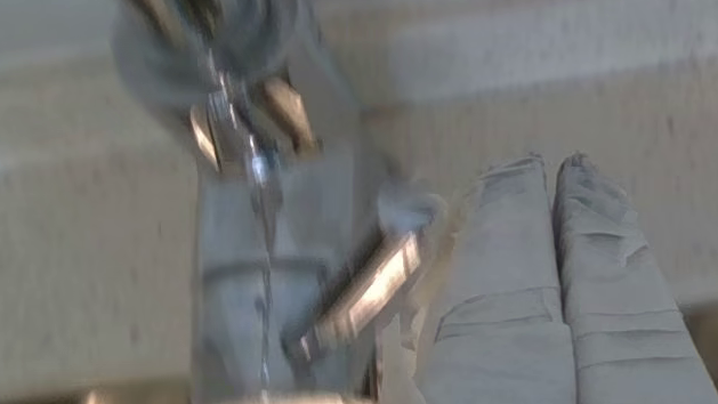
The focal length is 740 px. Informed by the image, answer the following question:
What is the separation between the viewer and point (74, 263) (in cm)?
29.7

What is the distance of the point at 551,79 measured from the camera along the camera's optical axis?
27.1cm

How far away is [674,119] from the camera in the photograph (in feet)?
0.840

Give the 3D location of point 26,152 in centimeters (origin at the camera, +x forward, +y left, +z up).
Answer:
(31.3, 12.9, 1.9)

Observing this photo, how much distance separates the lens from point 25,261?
0.993ft

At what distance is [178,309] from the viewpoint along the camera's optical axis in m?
0.279

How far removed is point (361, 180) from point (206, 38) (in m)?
0.055

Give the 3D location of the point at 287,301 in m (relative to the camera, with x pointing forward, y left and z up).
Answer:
(0.186, 0.017, -0.025)

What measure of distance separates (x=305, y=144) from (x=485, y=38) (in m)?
0.101

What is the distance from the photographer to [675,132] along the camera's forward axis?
0.833ft

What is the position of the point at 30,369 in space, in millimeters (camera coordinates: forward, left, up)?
(286, 118, -61)

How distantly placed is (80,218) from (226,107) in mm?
149

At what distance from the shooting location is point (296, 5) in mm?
174

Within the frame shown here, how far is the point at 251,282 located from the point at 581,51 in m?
0.152

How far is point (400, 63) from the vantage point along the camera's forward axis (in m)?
0.271

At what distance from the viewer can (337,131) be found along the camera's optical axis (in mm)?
198

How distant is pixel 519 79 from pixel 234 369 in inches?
6.02

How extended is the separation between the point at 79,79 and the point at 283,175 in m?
0.129
